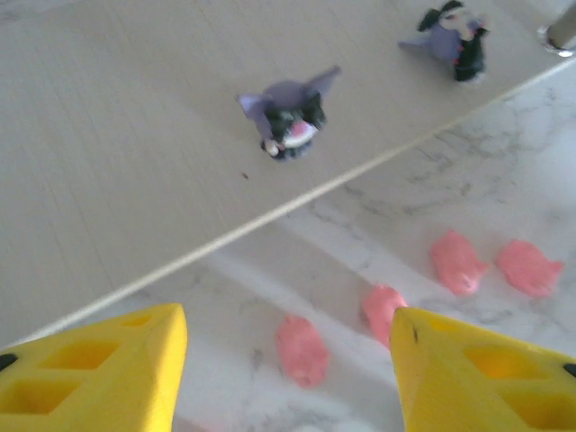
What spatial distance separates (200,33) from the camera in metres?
0.246

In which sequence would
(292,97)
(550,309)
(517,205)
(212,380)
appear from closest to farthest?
1. (292,97)
2. (212,380)
3. (550,309)
4. (517,205)

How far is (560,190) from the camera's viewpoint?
31.8cm

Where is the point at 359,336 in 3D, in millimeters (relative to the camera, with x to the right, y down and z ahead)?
(54, 91, 262)

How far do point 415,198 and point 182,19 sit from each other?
0.749 feet

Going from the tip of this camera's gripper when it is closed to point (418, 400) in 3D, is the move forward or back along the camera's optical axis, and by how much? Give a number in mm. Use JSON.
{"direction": "back", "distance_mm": 20}

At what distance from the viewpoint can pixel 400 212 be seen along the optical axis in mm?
294

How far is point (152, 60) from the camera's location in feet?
0.774

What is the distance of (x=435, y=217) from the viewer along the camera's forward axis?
0.973ft

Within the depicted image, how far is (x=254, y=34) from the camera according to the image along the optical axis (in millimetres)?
251

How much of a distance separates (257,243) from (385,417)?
0.155 m

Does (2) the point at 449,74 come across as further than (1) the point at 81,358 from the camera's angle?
Yes

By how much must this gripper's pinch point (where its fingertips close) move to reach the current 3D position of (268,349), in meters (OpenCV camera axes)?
(-0.014, 0.067, 0.157)

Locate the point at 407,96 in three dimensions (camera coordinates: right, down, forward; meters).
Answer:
(0.086, -0.084, 0.250)

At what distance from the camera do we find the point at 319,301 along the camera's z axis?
0.873 feet

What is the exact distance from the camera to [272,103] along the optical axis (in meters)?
0.176

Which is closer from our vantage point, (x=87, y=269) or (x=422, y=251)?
(x=87, y=269)

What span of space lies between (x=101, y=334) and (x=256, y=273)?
196 millimetres

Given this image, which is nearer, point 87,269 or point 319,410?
point 87,269

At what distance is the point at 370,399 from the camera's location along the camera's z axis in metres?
0.250

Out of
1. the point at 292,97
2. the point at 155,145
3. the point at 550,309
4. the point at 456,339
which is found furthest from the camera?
the point at 550,309

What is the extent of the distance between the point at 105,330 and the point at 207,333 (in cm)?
18.8

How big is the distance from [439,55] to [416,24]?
41 mm

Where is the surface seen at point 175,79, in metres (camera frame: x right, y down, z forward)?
(-0.074, -0.090, 0.233)

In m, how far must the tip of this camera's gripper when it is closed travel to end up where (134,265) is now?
0.134

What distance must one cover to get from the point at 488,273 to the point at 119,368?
299 mm

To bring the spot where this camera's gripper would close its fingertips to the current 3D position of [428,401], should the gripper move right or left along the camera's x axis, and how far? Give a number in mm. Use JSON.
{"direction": "right", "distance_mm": 28}
